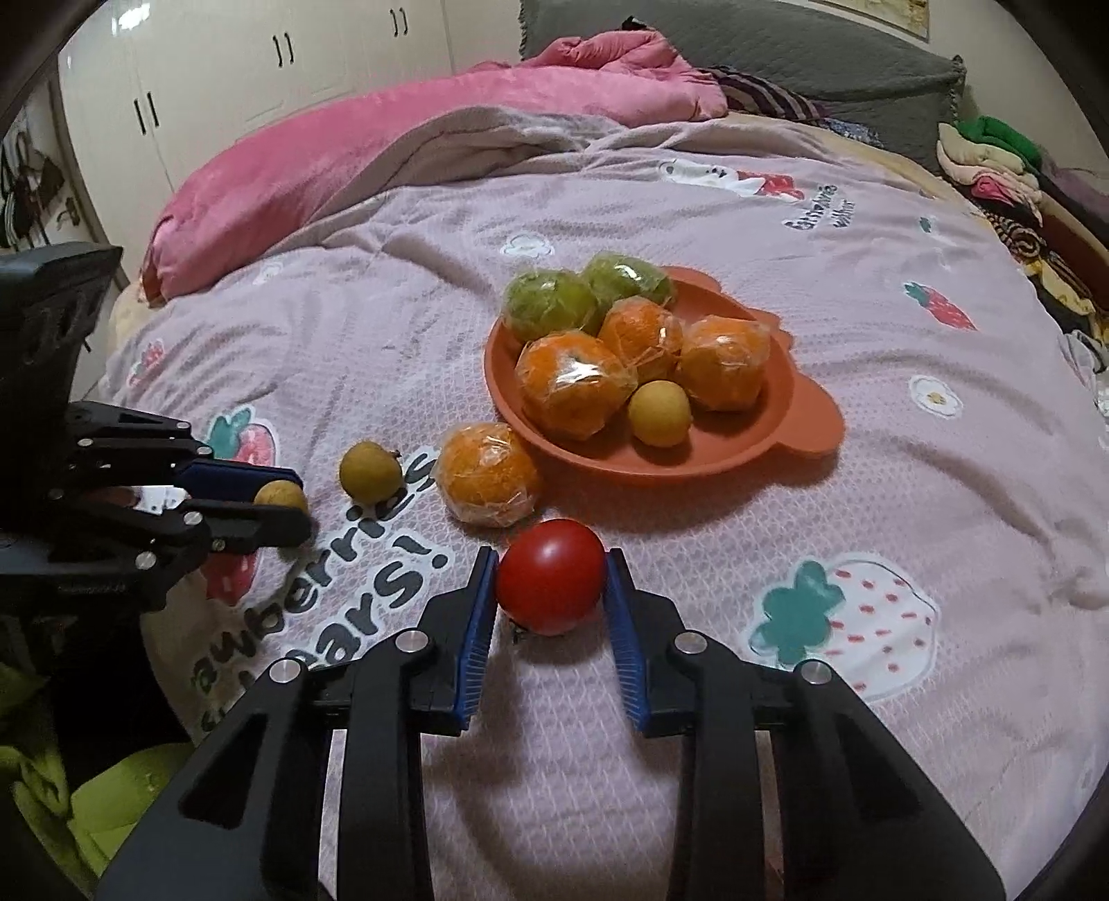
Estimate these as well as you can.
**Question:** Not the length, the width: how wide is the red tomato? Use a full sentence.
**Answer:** In reality, the red tomato is 3 centimetres wide.

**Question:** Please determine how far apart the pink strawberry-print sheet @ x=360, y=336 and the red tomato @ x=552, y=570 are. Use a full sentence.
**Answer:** distance from the pink strawberry-print sheet @ x=360, y=336 to the red tomato @ x=552, y=570 is roughly 19 centimetres

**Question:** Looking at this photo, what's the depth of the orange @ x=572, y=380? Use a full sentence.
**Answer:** The orange @ x=572, y=380 is at a depth of 15 centimetres.

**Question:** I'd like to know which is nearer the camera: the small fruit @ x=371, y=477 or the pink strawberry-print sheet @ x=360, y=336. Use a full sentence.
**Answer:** Comparing the small fruit @ x=371, y=477 with the pink strawberry-print sheet @ x=360, y=336, the nearer to the camera is the small fruit.

